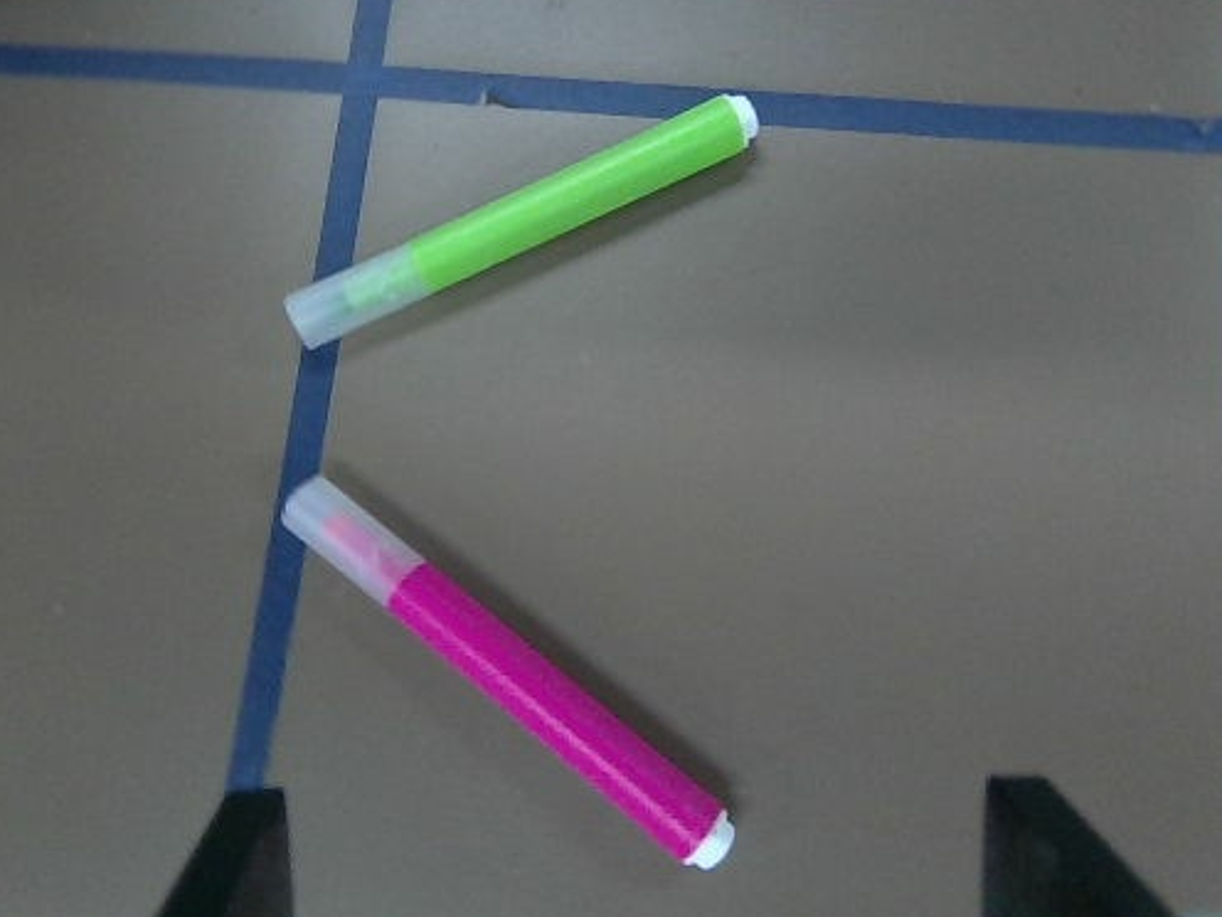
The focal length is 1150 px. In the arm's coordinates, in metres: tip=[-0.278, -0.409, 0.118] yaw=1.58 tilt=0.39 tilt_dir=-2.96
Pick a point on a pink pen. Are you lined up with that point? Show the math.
Pink pen: pixel (651, 792)
Spot straight below the gripper: (633, 773)
Offset right in the picture ≈ 0.004 m
Offset up in the picture ≈ -0.004 m
Picture right, in the arm's axes = (cos(yaw), sin(yaw)) = (cos(1.58), sin(1.58)) = (-0.009, 1.000)
Picture up, in the arm's axes = (-sin(yaw), cos(yaw)) = (-1.000, -0.009)
Move = offset right × picture right + offset up × picture up = 0.004 × (-0.009, 1.000) + (-0.004) × (-1.000, -0.009) = (0.004, 0.004) m
Target = tip + move = (-0.278, -0.409) + (0.004, 0.004) = (-0.274, -0.405) m
Length of the move = √(0.004² + 0.004²) = 0.006 m
Lined up (within 0.02 m)? 0.006 < 0.02, so yes
